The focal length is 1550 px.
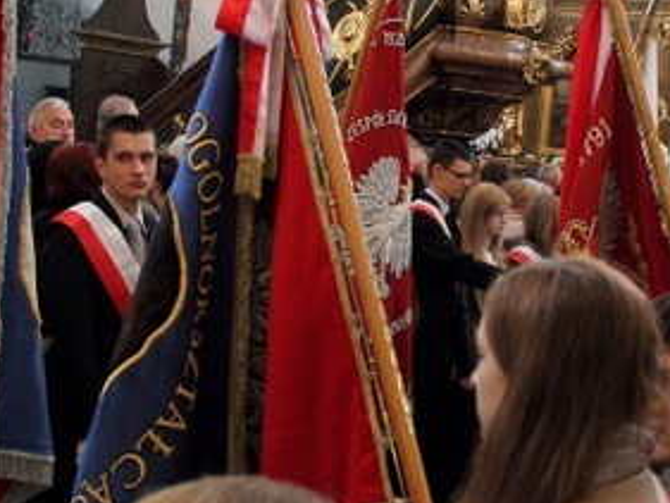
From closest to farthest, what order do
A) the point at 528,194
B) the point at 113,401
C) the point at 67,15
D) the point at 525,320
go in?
1. the point at 525,320
2. the point at 113,401
3. the point at 528,194
4. the point at 67,15

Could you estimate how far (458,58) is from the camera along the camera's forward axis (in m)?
10.8

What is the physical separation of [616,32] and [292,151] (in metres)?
2.02

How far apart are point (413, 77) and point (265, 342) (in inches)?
284

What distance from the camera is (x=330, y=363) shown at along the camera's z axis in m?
3.65

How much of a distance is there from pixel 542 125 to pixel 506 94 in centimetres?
458

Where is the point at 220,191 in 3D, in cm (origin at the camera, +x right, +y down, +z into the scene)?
(-27, -14, 375)

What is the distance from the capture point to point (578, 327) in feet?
6.62

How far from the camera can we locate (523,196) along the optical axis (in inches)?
299

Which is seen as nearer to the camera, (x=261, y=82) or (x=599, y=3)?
(x=261, y=82)

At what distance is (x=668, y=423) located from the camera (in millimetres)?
2451

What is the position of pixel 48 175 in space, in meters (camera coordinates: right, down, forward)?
(-0.88, -0.24, 4.95)

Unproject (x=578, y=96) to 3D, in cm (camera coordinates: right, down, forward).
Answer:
(85, -54, 540)

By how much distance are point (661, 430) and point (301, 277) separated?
1.36 m

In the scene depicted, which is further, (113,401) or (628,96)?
(628,96)

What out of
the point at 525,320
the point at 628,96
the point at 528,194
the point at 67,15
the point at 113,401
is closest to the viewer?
the point at 525,320

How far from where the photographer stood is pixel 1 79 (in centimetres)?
404

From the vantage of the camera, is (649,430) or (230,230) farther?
(230,230)

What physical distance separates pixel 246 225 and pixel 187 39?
9.60m

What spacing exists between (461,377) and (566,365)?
15.2 ft

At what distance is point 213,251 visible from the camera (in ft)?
12.3

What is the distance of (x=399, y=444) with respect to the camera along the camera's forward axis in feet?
11.0

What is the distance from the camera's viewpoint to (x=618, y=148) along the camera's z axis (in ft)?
18.3
